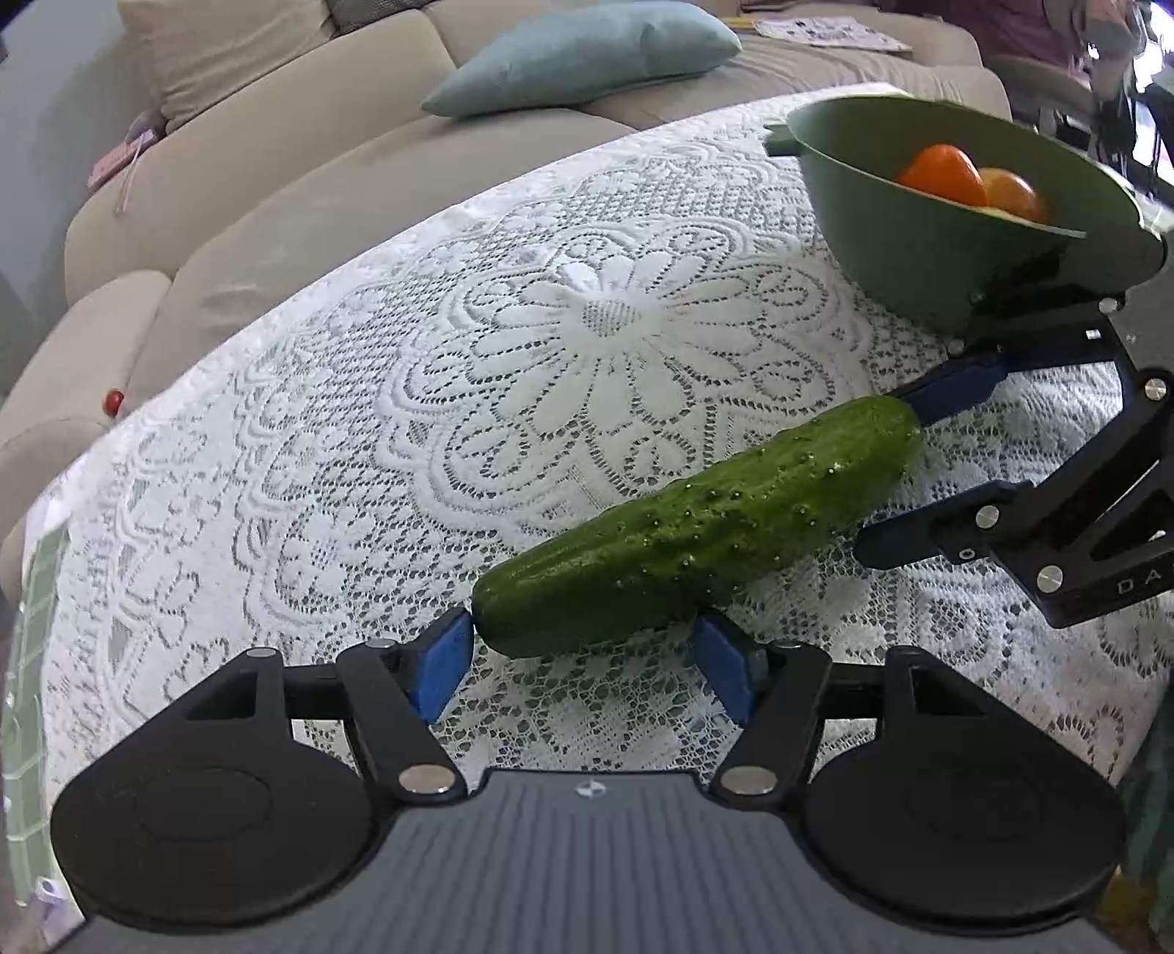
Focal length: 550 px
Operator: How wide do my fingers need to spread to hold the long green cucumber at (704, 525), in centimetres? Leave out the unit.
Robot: 3.8
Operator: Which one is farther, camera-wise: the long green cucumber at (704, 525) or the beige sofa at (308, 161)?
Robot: beige sofa
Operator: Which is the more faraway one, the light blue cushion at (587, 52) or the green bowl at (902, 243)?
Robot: light blue cushion
